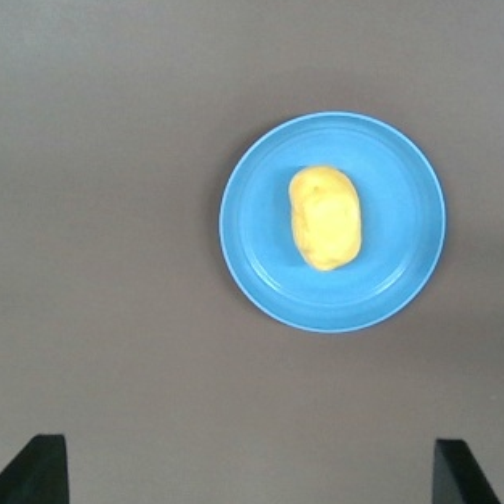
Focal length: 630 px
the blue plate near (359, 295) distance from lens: 57.5 cm
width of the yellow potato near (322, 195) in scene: 5.8 cm
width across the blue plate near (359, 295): 19.8 cm
